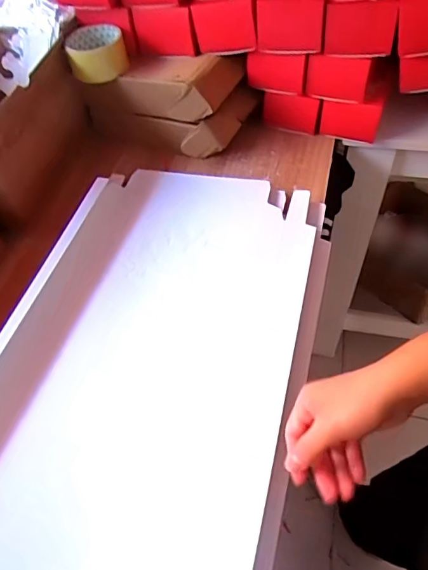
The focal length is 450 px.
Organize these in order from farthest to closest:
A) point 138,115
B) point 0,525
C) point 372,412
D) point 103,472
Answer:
point 138,115 > point 103,472 > point 0,525 > point 372,412

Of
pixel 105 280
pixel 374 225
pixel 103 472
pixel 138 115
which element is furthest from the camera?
pixel 374 225

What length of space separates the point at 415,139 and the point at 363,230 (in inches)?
21.12

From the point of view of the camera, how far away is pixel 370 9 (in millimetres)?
569

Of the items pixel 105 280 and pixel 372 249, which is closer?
pixel 105 280

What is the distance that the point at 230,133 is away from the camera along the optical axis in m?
0.69

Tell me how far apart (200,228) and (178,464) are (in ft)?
0.99

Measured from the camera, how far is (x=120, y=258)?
23.34 inches

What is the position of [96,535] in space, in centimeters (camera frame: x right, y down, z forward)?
(-12.2, 26.0, 46.5)

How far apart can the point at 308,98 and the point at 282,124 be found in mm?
69

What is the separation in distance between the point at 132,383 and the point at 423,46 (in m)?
0.57

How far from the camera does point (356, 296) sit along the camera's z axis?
4.083 ft

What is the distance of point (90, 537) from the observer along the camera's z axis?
46.4cm

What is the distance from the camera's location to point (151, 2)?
0.61 meters

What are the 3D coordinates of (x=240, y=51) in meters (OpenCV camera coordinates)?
(0.038, -0.336, 0.642)

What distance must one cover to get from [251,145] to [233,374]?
0.38m

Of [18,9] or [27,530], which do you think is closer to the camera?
[27,530]

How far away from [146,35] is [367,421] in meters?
0.59

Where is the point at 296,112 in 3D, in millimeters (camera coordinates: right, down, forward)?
(133, -278, 722)

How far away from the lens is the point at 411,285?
1232 millimetres

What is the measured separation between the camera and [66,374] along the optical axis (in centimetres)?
55.1

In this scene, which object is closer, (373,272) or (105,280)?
(105,280)

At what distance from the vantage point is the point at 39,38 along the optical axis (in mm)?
627
